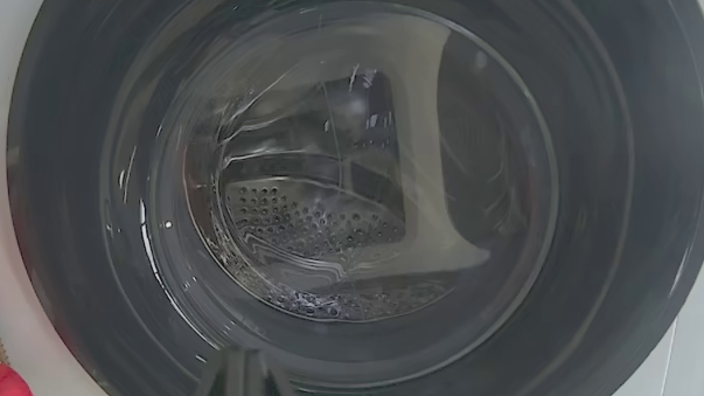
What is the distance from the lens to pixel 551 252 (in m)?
0.405

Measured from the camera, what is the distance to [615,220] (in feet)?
1.231

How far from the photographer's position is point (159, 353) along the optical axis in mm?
414

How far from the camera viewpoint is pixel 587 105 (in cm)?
36.3

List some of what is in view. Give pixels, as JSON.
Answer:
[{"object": "door", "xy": [70, 205]}]

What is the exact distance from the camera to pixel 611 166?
0.368 metres

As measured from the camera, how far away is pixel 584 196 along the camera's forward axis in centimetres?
38.4

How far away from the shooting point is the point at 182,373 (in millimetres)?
418

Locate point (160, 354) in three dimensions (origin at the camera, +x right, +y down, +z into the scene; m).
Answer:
(-0.145, 0.120, 0.415)

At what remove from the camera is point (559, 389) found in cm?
40.0
